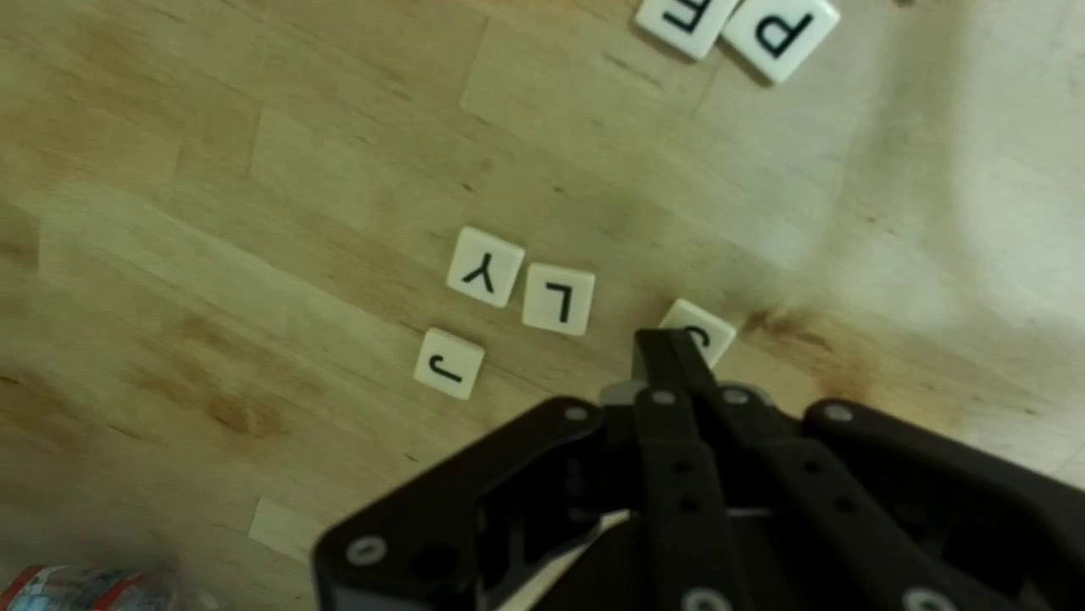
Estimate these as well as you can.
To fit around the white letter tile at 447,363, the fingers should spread 1.8 centimeters.
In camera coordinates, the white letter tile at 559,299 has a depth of 17.6 centimeters.
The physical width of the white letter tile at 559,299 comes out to 1.9 centimeters.
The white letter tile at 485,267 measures 1.9 centimeters across.
